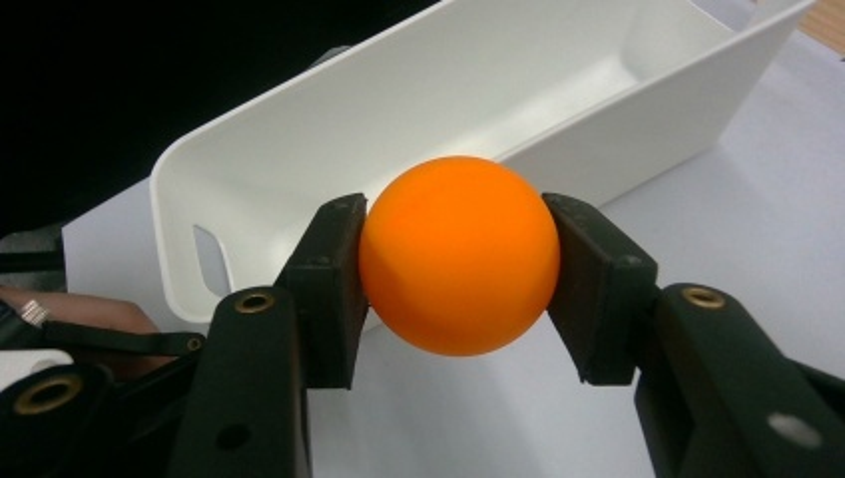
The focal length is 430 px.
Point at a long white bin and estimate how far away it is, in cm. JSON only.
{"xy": [584, 90], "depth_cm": 27.7}
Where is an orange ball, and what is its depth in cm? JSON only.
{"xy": [455, 273], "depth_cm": 7.7}
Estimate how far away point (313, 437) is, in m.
0.22
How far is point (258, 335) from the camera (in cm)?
6.4
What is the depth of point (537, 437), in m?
0.20
